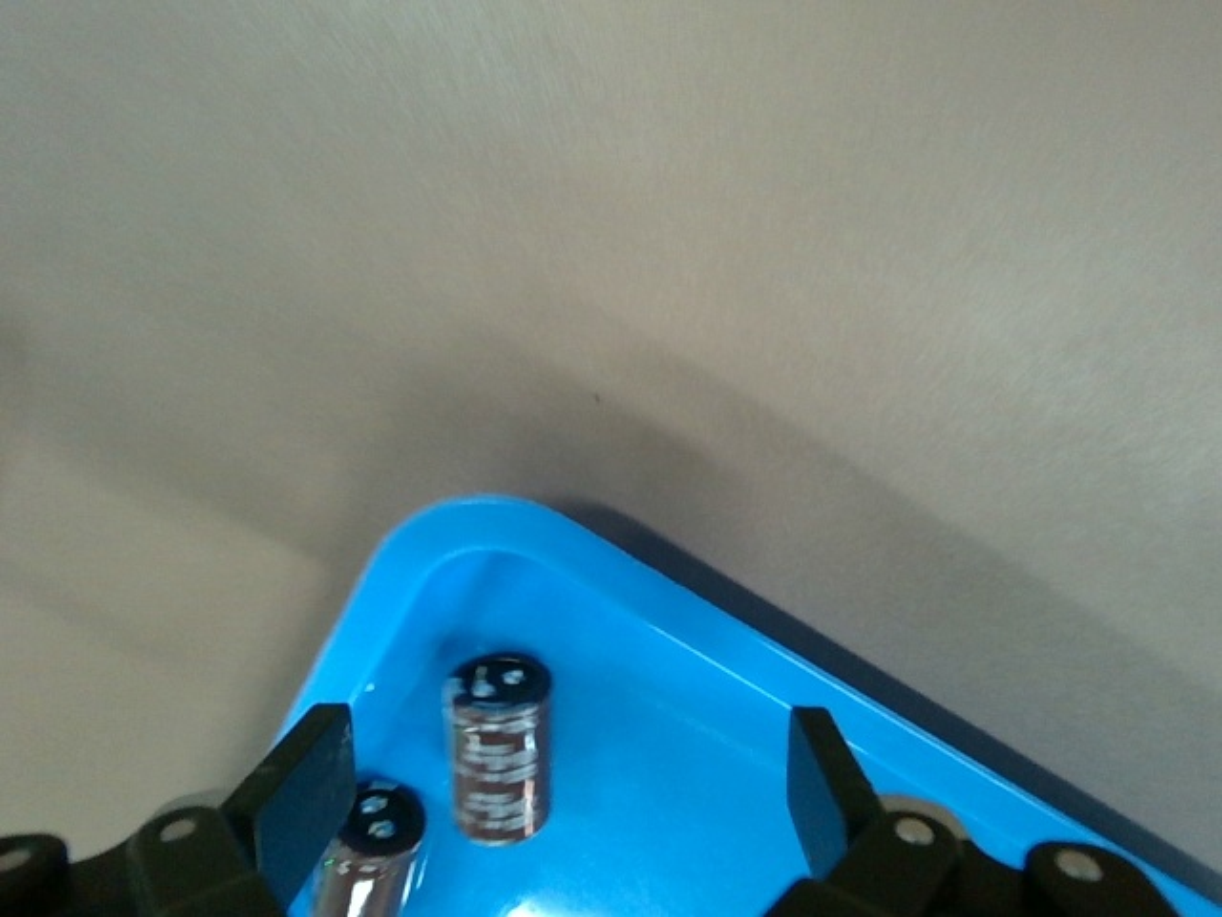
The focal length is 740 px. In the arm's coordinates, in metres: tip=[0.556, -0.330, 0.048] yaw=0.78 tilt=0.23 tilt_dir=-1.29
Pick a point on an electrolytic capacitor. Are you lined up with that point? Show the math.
Electrolytic capacitor: pixel (499, 705)
Going straight down, the gripper lands at: (599, 634)
Gap right in the picture ≈ -0.023 m
Gap up in the picture ≈ -0.008 m
Picture right, in the arm's axes = (cos(yaw), sin(yaw)) = (cos(0.78), sin(0.78)) = (0.711, 0.703)
Picture up, in the arm's axes = (-sin(yaw), cos(yaw)) = (-0.703, 0.711)
Move = gap right × picture right + gap up × picture up = -0.023 × (0.711, 0.703) + (-0.008) × (-0.703, 0.711) = (-0.011, -0.022) m
Target = tip + move = (0.556, -0.330) + (-0.011, -0.022) = (0.545, -0.352) m
Length of the move = √((-0.011)² + (-0.022)²) = 0.025 m
Lined up (within 0.02 m)? 0.025 ≥ 0.02, so no
